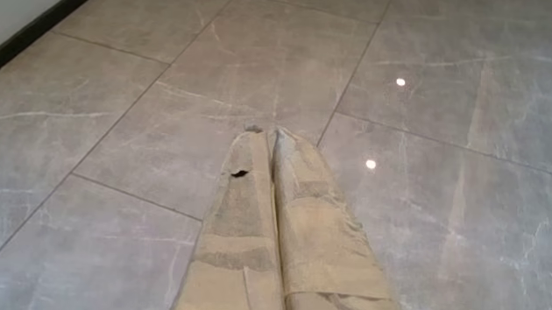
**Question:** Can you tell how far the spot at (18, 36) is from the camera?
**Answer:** 1384 millimetres.

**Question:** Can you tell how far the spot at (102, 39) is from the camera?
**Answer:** 1458 millimetres.

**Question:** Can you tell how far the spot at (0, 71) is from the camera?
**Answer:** 1328 millimetres.

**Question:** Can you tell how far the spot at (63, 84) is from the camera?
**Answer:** 1303 millimetres.

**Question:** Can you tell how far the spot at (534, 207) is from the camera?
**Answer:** 1132 millimetres.

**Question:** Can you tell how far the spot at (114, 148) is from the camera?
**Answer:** 1156 millimetres.

